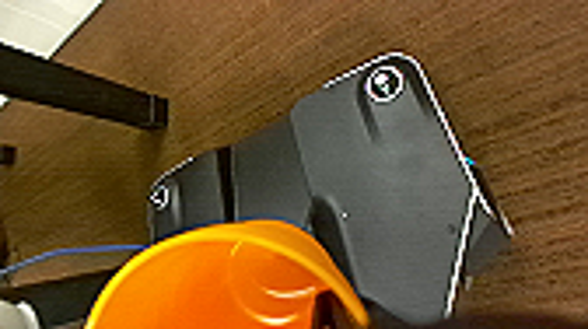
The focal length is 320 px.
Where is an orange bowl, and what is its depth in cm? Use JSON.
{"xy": [218, 281], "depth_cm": 15.4}
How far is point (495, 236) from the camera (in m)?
0.43
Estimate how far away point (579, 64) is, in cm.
54.3
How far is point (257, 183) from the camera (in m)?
0.65
